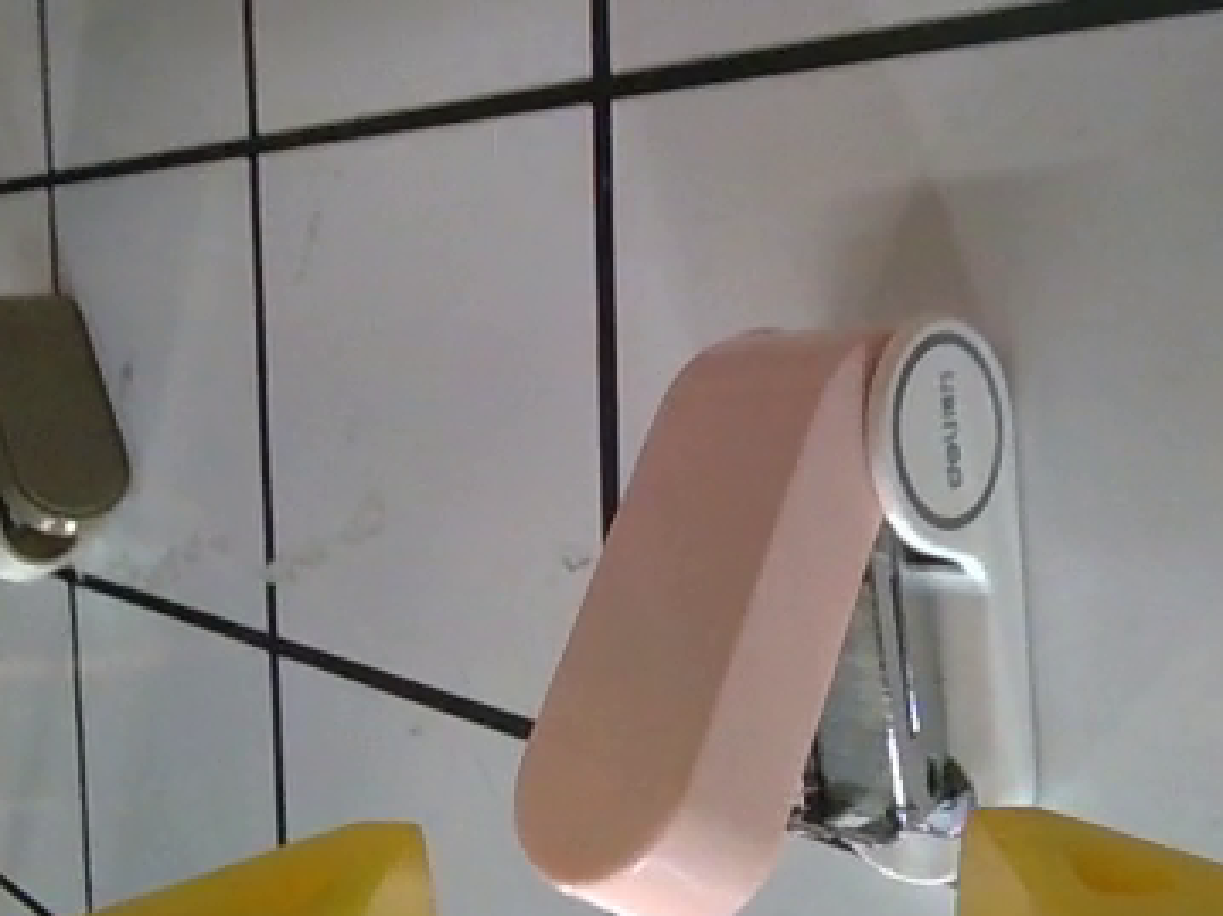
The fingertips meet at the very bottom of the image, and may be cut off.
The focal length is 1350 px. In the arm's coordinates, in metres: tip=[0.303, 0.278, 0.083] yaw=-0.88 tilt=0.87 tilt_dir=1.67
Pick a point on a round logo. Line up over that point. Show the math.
Round logo: pixel (952, 440)
Spot straight below the gripper: (1158, 691)
Offset right in the image ≈ -0.016 m
Offset up in the image ≈ 0.028 m
Image right, in the arm's axes = (cos(yaw), sin(yaw)) = (cos(-0.88), sin(-0.88)) = (0.637, -0.771)
Image up, in the arm's axes = (-sin(yaw), cos(yaw)) = (0.771, 0.637)
Move = offset right · image right + offset up · image up = -0.016 · (0.637, -0.771) + 0.028 · (0.771, 0.637) = (0.011, 0.030) m
New position = tip + move = (0.303, 0.278) + (0.011, 0.030) = (0.314, 0.308) m
Length of the move = √(0.011² + 0.030²) = 0.032 m
Lined up before the move (within 0.02 m)? 0.032 ≥ 0.02, so no
